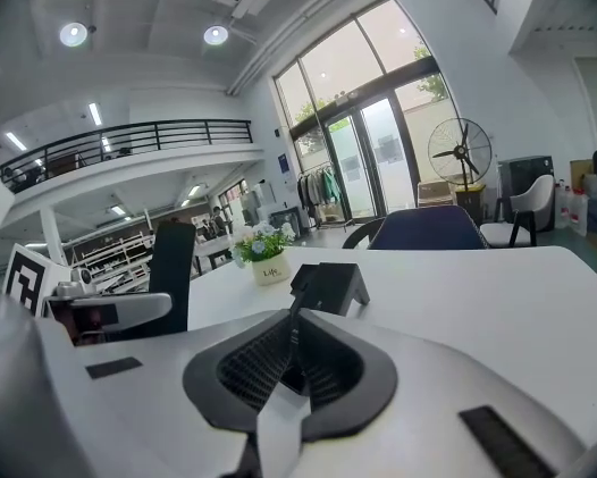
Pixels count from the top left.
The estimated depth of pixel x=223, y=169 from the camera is 4.858 m.
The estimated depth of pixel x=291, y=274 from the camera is 0.510 m.
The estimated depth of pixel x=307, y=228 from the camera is 4.390 m.
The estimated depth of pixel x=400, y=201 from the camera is 2.969 m.
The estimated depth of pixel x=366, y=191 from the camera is 3.359 m.
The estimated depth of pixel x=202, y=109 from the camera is 3.541 m.
